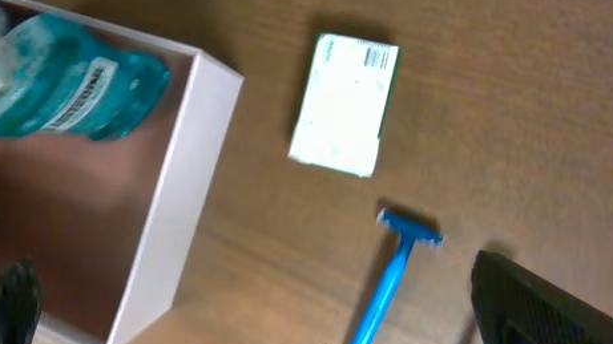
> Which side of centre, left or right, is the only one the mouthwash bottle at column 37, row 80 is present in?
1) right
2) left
2
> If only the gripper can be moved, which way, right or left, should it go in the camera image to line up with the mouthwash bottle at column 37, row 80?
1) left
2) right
1
